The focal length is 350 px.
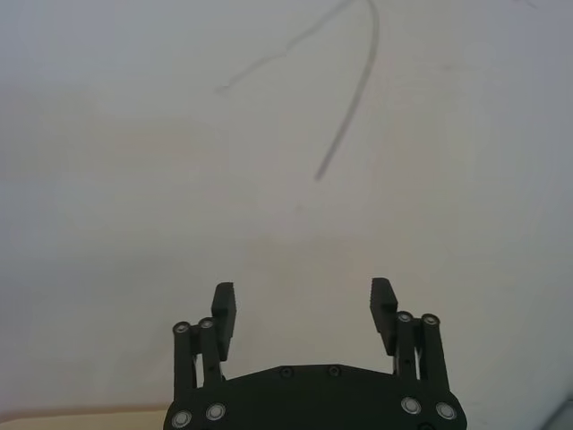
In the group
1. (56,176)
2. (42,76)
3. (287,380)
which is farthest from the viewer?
(56,176)

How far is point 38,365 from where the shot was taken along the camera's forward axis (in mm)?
263

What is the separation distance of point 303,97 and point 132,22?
0.289 ft

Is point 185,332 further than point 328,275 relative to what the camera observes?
No

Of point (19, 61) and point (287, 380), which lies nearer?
point (287, 380)

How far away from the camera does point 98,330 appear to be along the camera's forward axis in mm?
253

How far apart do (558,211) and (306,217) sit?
0.18 meters

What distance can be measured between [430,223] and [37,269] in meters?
0.26

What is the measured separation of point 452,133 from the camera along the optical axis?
0.21m

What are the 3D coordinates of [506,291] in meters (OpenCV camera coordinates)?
(0.173, 0.061, 0.277)

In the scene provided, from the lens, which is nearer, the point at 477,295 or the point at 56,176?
the point at 56,176

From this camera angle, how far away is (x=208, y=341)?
137 millimetres

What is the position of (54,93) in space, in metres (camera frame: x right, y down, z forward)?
(-0.114, -0.059, 0.169)

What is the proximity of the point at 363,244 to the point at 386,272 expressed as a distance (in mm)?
33

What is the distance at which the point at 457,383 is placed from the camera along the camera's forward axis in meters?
0.33

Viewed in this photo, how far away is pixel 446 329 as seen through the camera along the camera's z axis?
292 millimetres

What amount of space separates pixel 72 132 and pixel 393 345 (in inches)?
7.32

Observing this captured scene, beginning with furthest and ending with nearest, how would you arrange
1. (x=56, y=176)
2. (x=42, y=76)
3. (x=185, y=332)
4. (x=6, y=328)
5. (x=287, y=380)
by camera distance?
(x=6, y=328)
(x=56, y=176)
(x=42, y=76)
(x=185, y=332)
(x=287, y=380)

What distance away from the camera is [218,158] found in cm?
19.7

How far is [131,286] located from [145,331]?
0.143 feet

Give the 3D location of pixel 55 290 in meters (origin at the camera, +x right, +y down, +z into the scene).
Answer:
(-0.155, 0.050, 0.232)

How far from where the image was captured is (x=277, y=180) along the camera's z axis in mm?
208

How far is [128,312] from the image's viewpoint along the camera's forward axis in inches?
9.78
